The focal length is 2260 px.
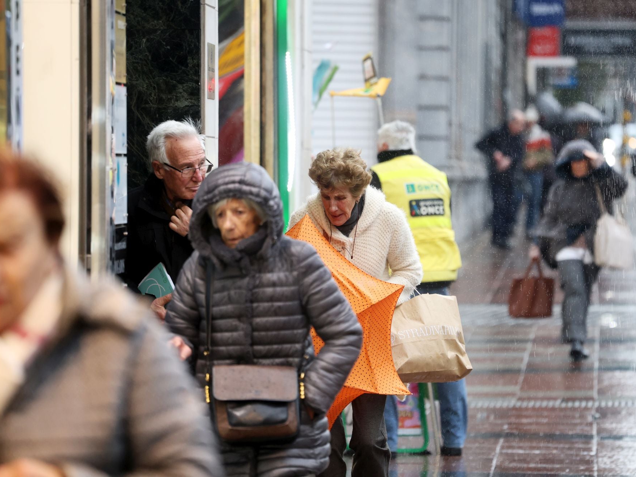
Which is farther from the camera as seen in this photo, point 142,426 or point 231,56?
point 231,56

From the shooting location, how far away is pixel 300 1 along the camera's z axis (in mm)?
18765

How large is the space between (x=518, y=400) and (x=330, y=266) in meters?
6.88

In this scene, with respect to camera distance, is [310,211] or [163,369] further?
[310,211]

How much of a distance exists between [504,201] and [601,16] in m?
20.3

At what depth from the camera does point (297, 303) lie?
7496 millimetres

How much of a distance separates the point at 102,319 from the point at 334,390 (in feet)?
12.9

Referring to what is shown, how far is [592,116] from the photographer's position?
57.7m

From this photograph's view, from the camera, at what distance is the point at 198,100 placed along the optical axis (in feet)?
42.2

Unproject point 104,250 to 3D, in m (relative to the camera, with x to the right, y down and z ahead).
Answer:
(-0.90, 0.05, 9.48)

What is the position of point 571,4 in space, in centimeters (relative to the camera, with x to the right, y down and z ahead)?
(672, -621, 5995)

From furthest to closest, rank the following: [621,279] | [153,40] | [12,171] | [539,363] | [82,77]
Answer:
1. [621,279]
2. [539,363]
3. [153,40]
4. [82,77]
5. [12,171]

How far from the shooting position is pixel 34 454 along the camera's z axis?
3.56m

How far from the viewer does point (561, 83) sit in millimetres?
62727

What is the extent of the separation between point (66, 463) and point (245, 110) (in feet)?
43.9

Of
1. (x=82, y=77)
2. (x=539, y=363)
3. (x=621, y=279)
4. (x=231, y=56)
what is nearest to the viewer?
(x=82, y=77)

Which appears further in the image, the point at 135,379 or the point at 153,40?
the point at 153,40

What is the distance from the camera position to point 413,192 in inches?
583

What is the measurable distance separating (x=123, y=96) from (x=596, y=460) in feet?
12.7

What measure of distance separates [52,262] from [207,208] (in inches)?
154

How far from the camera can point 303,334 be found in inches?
298

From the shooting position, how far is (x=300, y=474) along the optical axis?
24.5ft

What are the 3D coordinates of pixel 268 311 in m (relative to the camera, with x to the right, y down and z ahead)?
(-0.16, 0.24, 7.42)
